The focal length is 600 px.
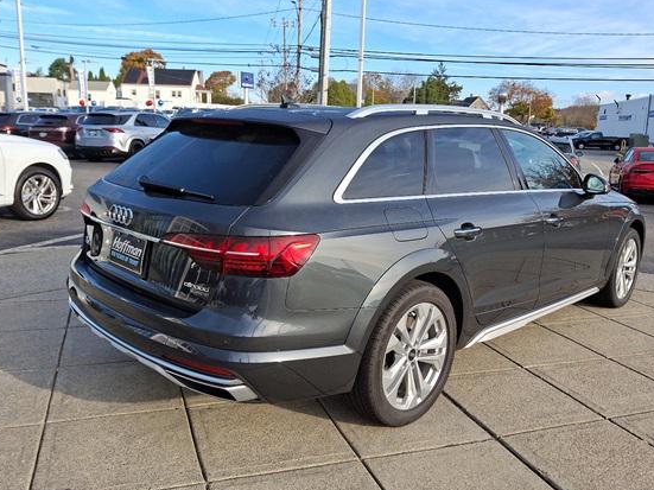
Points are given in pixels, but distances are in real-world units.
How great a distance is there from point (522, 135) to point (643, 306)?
8.48 feet

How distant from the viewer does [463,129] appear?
383cm

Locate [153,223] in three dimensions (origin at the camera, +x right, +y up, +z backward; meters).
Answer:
(-0.86, 0.11, -2.97)

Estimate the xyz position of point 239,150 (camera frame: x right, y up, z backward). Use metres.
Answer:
(-0.46, 0.50, -3.15)

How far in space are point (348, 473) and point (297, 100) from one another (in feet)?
110

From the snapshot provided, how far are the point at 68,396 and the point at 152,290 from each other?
43.1 inches

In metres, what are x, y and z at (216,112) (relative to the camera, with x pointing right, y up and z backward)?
(-0.66, 0.80, -3.58)

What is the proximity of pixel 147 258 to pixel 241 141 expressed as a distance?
2.56 ft

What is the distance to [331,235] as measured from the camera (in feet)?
9.26

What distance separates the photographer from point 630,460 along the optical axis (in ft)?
9.98

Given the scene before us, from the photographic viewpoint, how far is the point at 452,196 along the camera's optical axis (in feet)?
11.6

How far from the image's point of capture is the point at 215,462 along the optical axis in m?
2.94

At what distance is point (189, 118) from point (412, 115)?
1.35 meters

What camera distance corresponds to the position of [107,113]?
19.8 metres

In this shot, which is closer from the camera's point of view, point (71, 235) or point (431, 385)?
point (431, 385)

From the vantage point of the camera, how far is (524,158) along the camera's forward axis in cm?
428

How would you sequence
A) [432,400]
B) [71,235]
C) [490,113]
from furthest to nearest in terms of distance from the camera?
[71,235] → [490,113] → [432,400]

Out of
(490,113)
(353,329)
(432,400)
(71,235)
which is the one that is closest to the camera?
(353,329)

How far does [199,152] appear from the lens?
10.9ft

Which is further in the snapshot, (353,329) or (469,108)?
(469,108)

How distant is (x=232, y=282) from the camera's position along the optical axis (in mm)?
2685

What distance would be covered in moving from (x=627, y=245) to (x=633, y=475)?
10.1 feet

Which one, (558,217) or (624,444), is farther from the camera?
(558,217)
